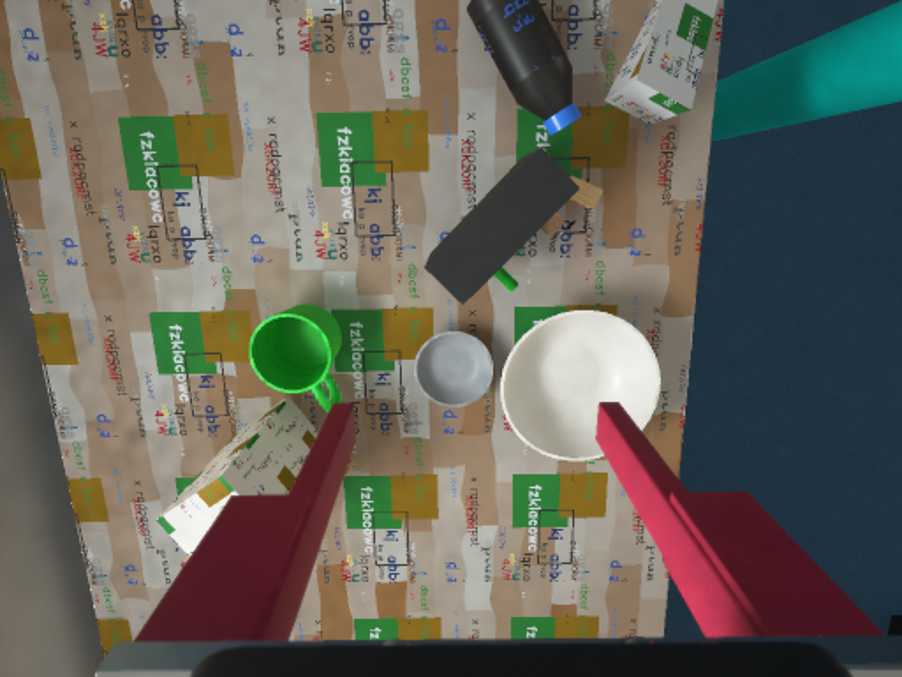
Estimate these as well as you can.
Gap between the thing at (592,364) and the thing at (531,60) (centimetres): 15
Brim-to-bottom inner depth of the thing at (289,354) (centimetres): 6
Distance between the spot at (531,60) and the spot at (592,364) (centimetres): 28
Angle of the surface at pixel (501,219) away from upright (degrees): 90
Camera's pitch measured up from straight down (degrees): 15
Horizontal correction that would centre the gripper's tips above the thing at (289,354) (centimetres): 17
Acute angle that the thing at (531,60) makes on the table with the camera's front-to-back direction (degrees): 34
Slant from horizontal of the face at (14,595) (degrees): 90
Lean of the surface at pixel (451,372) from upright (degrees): 90
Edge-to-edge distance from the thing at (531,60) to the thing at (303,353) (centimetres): 26
